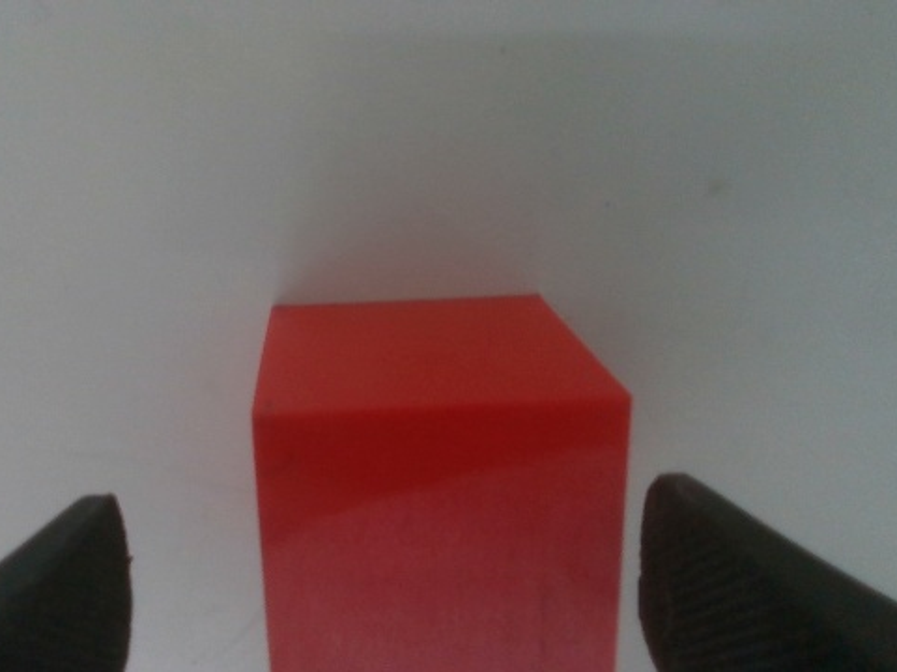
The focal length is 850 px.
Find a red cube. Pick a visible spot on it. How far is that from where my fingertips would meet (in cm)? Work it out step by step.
Where the fingertips would meet: pixel (392, 556), depth ≈ 11.9 cm
Red cube: pixel (441, 476), depth ≈ 11.7 cm
Forward = object depth - fingertip depth = 11.7 - 11.9 = -0.2 cm
Right of the fingertips ≈ 0.7 cm
Down from the fingertips ≈ -1.2 cm
Distance = sqrt(forward^2 + right^2 + down^2) = sqrt((-0.2)^2 + 0.7^2 + (-1.2)^2) = 1.4 cm
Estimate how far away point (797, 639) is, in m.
0.081
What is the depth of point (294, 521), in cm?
11.8
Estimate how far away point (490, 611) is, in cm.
12.3
